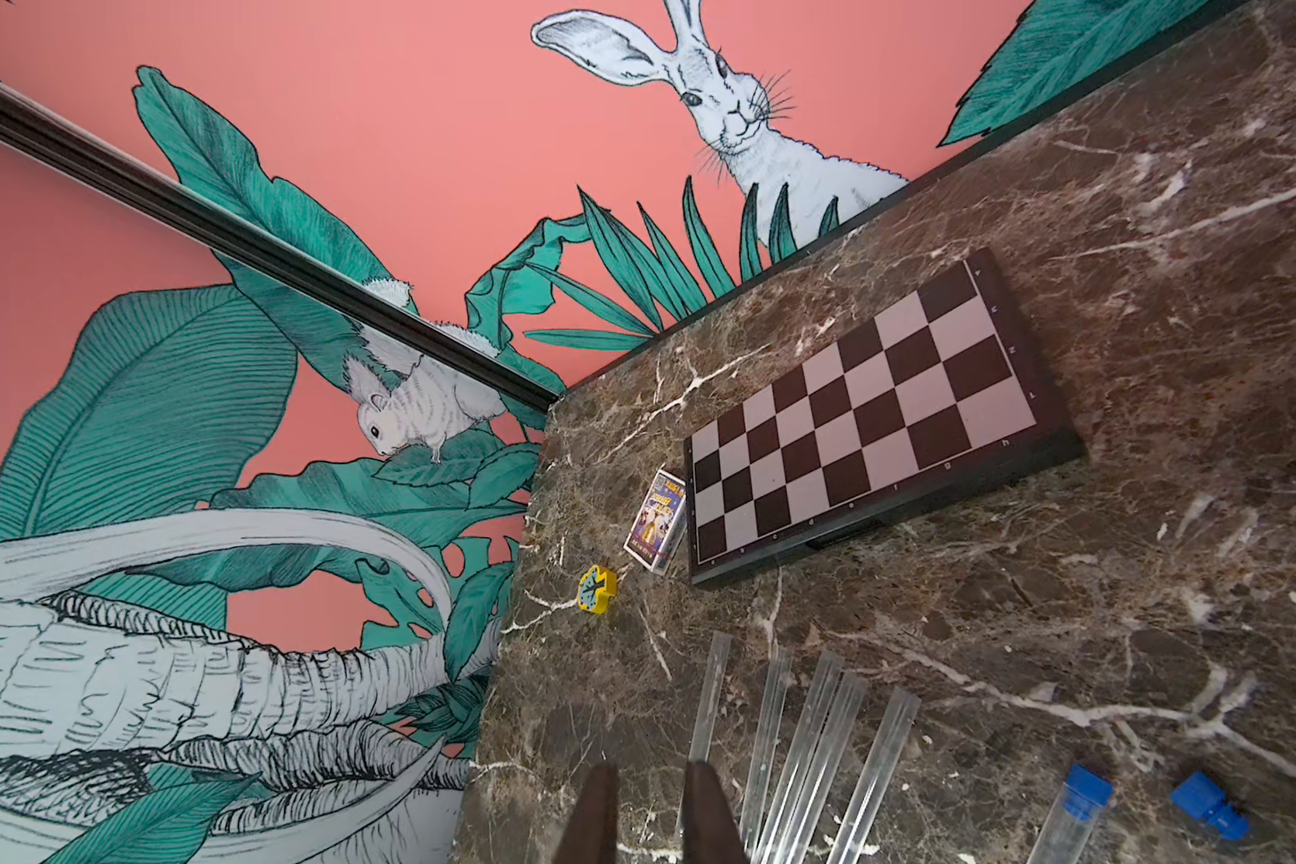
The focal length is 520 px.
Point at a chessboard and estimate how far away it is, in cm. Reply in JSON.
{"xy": [921, 412], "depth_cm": 34.1}
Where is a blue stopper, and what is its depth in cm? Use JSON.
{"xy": [1200, 797], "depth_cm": 21.4}
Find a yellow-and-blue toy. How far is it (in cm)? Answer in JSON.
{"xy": [601, 584], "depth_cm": 57.8}
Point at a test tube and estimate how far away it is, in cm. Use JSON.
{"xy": [1082, 800], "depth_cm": 23.9}
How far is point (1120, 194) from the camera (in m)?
0.319
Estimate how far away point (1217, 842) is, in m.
0.215
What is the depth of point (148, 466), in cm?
57.5
